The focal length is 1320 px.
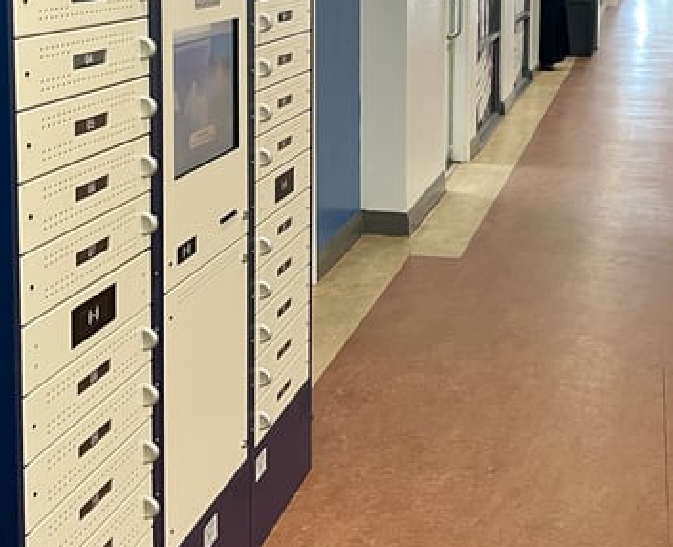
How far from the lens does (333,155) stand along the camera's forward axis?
243 inches

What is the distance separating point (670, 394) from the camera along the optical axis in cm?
463

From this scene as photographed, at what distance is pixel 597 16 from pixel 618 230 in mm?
10774

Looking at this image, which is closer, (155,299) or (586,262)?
(155,299)

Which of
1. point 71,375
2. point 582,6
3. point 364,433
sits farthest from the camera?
point 582,6

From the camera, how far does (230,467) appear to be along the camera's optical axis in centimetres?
314

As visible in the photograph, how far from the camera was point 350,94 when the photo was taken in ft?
21.0

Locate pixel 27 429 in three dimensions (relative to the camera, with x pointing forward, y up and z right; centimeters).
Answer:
(213, -25, -49)

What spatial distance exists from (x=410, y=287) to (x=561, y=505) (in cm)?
224

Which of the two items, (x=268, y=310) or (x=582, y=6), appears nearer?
(x=268, y=310)

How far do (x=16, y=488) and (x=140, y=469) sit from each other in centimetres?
49

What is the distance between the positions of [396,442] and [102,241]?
201 cm

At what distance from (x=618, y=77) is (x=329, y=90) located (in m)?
8.96

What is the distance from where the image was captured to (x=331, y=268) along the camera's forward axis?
6.23 metres

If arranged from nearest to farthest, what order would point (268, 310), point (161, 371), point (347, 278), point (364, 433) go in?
1. point (161, 371)
2. point (268, 310)
3. point (364, 433)
4. point (347, 278)

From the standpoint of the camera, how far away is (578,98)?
12.6m

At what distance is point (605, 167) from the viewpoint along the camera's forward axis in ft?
29.3

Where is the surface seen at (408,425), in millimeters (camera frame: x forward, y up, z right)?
(4317, -486, 230)

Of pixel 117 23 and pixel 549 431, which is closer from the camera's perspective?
pixel 117 23

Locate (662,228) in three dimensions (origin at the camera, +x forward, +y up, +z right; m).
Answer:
(7.10, 0.24, 1.74)

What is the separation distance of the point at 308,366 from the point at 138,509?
1271mm

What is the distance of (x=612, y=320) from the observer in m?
5.47

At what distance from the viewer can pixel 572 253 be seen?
21.5ft
